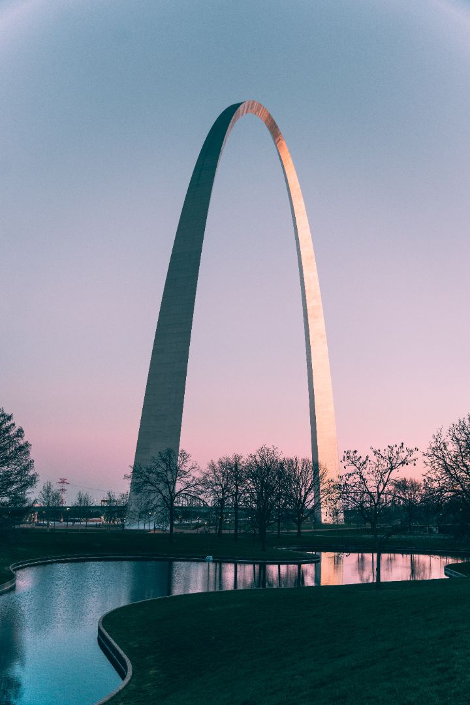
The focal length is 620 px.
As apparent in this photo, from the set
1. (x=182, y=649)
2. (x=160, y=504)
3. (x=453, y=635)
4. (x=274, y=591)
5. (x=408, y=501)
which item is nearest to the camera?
(x=453, y=635)

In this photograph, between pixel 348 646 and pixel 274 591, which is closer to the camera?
pixel 348 646

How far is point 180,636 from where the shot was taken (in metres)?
19.5

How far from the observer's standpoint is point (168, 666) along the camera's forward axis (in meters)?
16.6

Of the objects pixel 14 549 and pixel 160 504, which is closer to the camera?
pixel 14 549

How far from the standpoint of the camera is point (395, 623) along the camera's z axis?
1591cm

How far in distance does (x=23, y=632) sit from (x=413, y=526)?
208 ft

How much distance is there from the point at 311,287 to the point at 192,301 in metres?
18.1

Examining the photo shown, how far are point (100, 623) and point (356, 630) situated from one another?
9.64 meters

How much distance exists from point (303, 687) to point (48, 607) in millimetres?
15759

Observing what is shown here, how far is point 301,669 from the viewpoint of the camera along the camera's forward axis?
13.9 metres

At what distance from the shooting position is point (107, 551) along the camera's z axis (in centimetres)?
4553

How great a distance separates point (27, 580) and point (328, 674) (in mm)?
23789

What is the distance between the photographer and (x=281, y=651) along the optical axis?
52.4ft

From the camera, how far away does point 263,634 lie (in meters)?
18.1

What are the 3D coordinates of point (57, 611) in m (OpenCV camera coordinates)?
(-6.97, 10.18, 24.55)

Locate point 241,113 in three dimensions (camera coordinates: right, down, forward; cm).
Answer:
(74, -2570, 6706)

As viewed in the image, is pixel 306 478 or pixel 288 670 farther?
pixel 306 478

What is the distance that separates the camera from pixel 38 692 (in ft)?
49.6

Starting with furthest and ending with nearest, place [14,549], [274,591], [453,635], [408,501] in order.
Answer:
[14,549]
[408,501]
[274,591]
[453,635]

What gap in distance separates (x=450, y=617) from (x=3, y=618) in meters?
16.1

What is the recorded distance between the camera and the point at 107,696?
14.3m

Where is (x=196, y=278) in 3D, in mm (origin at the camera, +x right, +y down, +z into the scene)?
(-3576, -6939, 58469)
